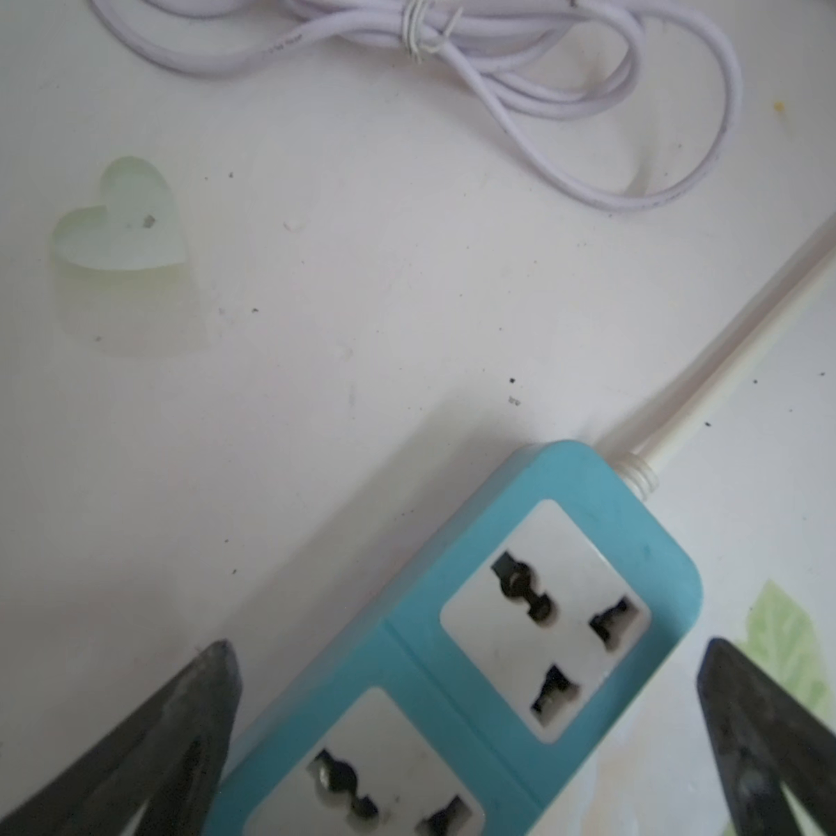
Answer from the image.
what is distance of the teal power strip @ (545, 623) to the camera about 4.0 inches
Gripper pointing at the teal power strip @ (545, 623) with under 1 inch of offset from its axis? yes
